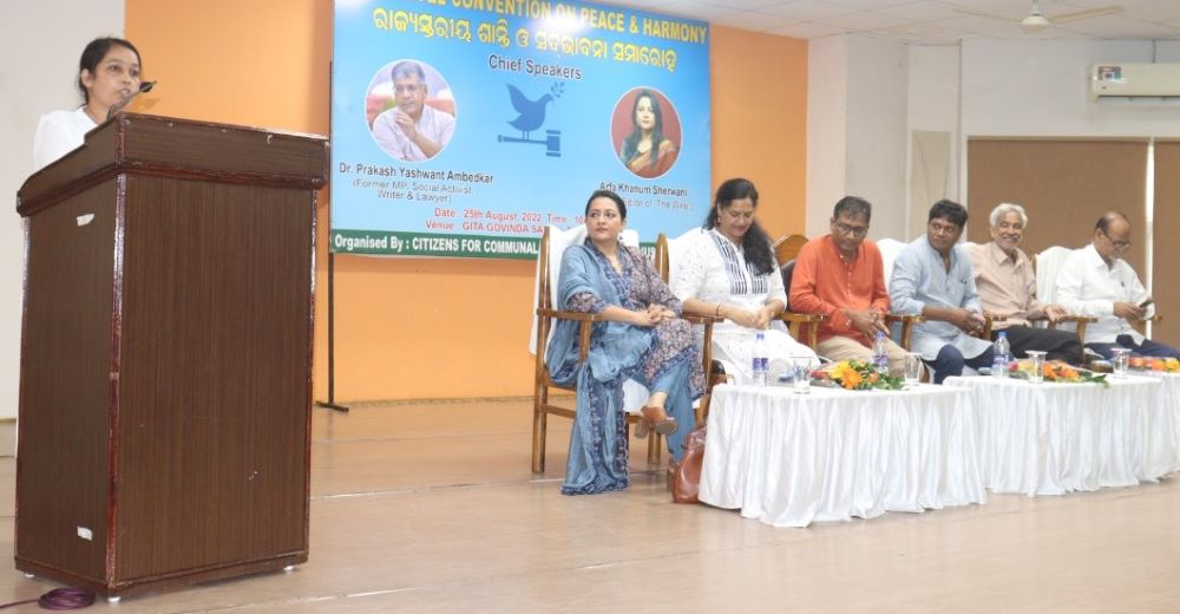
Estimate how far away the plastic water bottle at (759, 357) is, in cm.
392.8
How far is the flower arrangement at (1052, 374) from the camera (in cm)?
453.1
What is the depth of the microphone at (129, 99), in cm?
273.0
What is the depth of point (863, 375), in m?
3.912
